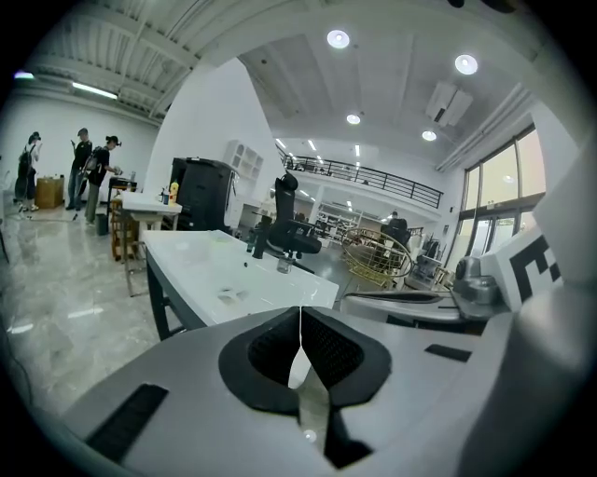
depth from camera for pixel [195, 180]
Use m. 1.36
I'd like the distance from the camera to pixel [303, 144]. Use m. 6.88
Does pixel [219, 120] appear deeper in the image than pixel [359, 146]? no
I'm trying to tell which is farther from the camera, pixel [242, 120] or pixel [318, 211]. pixel [318, 211]
I'm checking: pixel [344, 192] further than 10 m from the camera? no
I'd like to know the distance between pixel [344, 192] and pixel [303, 144]. Use m. 3.69
